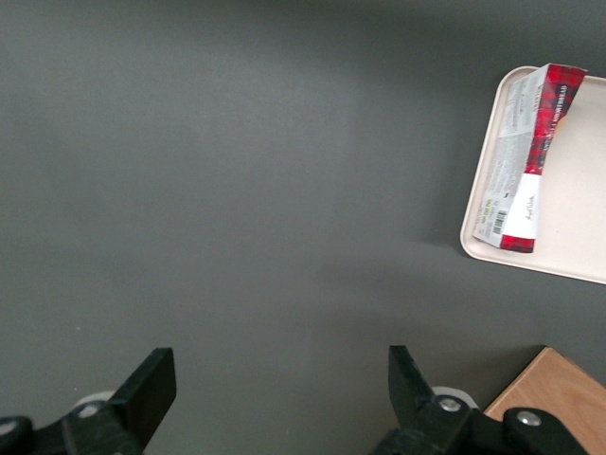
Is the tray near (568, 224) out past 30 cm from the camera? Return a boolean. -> true
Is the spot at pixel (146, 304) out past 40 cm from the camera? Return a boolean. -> true
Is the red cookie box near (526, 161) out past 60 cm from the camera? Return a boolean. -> false
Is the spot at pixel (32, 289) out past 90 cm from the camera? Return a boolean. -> false
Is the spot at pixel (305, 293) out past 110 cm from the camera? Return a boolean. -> false
